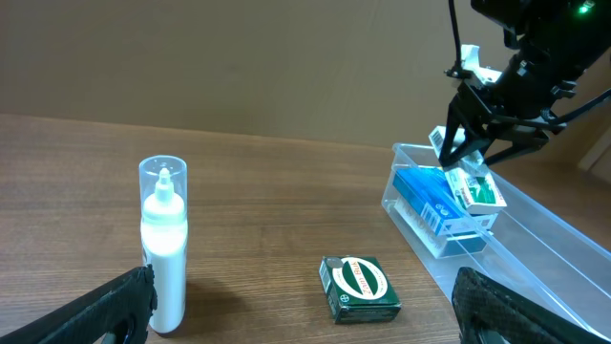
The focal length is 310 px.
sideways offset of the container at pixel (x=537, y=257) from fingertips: 277 millimetres right.
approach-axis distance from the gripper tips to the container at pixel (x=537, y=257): 215 millimetres.
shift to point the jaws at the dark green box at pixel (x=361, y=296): 51 millimetres right, 156 millimetres down.
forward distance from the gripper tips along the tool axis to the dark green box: 136 millimetres.
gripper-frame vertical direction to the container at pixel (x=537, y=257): Down.
